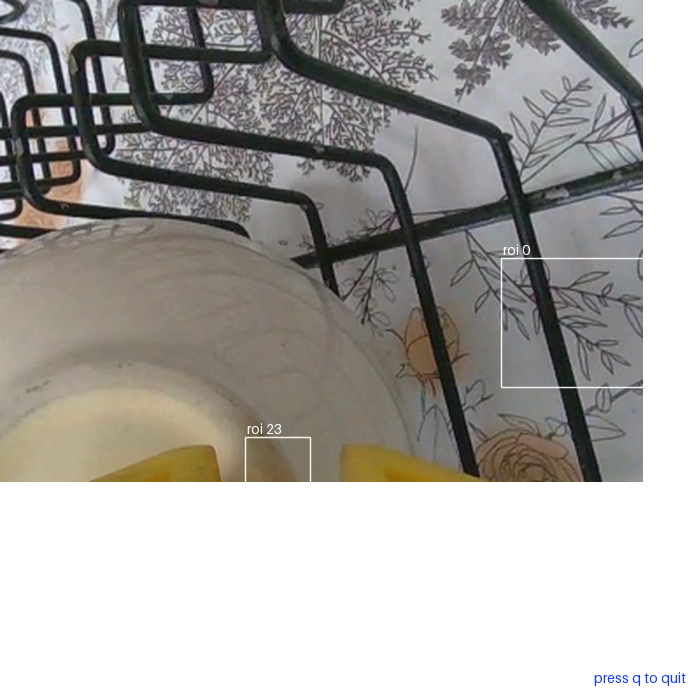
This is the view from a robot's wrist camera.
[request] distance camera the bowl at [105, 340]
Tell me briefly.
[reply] Roughly 9.8 cm.
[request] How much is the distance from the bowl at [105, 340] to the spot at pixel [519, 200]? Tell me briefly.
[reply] Straight line: 10.1 cm.
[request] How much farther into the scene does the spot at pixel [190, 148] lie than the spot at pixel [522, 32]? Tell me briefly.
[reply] Roughly 7.9 cm.
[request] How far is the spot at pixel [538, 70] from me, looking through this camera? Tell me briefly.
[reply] Estimated at 15.5 cm.
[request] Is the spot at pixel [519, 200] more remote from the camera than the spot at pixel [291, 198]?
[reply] No.
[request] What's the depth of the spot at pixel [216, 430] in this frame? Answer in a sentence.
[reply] Its depth is about 9.4 cm.
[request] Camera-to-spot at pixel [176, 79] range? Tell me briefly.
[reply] 23.7 cm or so.
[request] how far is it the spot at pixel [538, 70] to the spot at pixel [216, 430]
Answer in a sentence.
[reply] The distance is about 10.8 cm.
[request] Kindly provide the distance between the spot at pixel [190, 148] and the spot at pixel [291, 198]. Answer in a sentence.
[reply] I get 5.2 cm.
